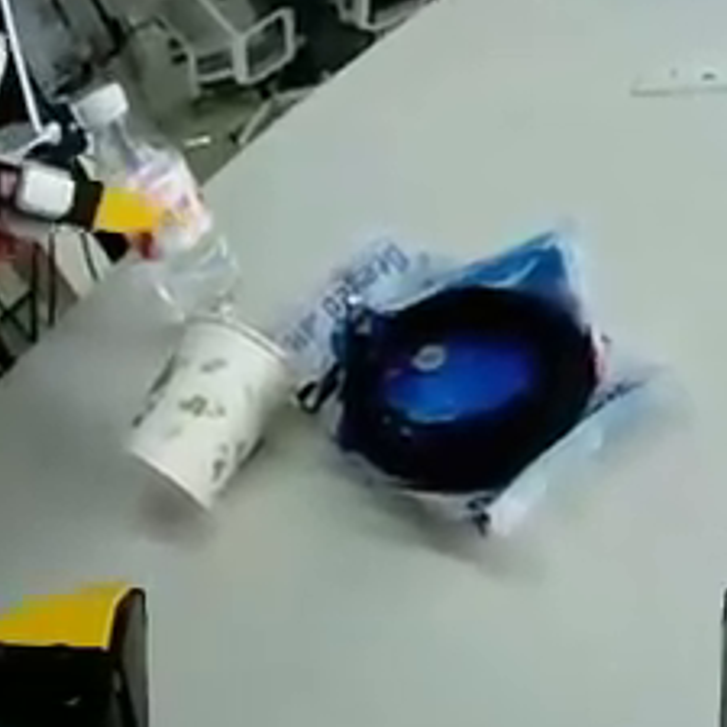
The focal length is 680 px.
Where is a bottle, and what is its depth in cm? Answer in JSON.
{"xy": [195, 269], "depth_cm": 42.9}
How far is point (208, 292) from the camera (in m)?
0.439
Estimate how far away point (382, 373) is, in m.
0.299
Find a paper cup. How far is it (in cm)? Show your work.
Position in the image: (208, 408)
Edges: (162, 372), (261, 440)
Size in pixels = √((261 − 162)² + (440 − 372)²) = 120 px
Physical size ≈ 5.7 cm
Depth = focal length × physical size ÷ size in pixels = 680 × 5.7 ÷ 120 = 32.3 cm
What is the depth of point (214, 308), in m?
0.448
